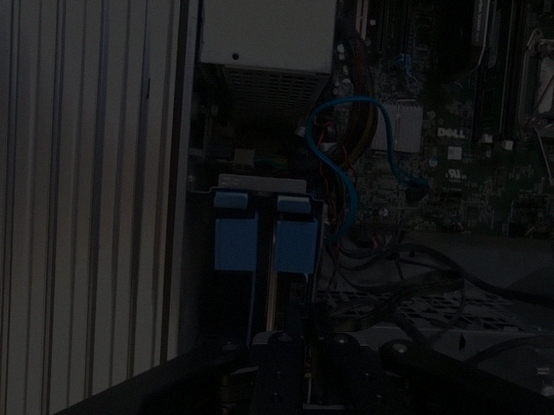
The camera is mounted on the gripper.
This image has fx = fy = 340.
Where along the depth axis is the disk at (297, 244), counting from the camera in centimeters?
17.3
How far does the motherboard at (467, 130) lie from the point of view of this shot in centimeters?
31.4
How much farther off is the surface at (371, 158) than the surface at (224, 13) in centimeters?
15.3
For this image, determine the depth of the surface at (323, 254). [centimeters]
31.3
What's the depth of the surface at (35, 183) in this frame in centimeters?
30.8
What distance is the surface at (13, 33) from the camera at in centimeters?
30.3
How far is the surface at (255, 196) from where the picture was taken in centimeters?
17.8
